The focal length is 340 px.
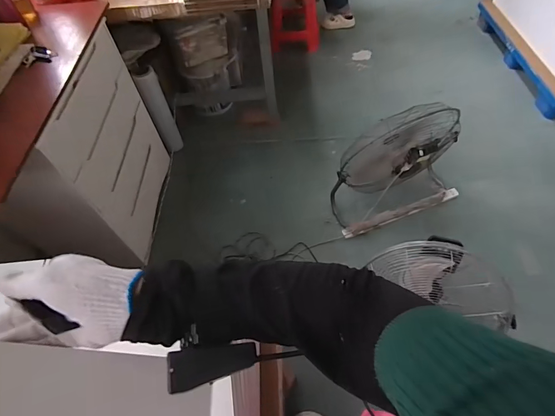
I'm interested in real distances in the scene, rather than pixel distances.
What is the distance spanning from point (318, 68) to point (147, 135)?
121.6 centimetres

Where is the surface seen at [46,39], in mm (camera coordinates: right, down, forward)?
(-871, -634, 1274)

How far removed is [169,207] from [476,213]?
1.556 m

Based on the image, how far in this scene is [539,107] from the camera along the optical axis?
186.9cm

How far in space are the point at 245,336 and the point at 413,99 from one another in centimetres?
211.8

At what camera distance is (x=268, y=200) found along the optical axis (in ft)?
5.422

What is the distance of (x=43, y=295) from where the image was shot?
0.269 m

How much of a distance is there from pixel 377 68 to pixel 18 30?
1850 mm

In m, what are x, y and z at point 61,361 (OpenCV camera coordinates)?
(-0.294, 0.209, 0.460)

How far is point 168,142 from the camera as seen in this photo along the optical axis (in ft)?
5.733

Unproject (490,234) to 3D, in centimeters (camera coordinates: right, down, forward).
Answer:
(106.3, 13.2, 168.5)

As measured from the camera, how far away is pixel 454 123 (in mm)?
1375

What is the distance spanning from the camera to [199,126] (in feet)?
6.237

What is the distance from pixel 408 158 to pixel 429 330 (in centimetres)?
114.9

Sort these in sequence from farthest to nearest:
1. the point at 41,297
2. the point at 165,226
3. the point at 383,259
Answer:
1. the point at 165,226
2. the point at 383,259
3. the point at 41,297

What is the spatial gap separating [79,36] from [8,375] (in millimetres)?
1401

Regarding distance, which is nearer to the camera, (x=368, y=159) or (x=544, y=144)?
(x=368, y=159)

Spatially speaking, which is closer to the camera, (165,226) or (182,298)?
(182,298)

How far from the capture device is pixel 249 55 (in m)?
2.137

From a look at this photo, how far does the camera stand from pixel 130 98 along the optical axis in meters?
1.438

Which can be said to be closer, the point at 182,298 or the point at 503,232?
the point at 182,298

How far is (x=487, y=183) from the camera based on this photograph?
1.718 m

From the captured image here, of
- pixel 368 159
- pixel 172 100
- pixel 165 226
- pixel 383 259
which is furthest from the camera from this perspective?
pixel 172 100
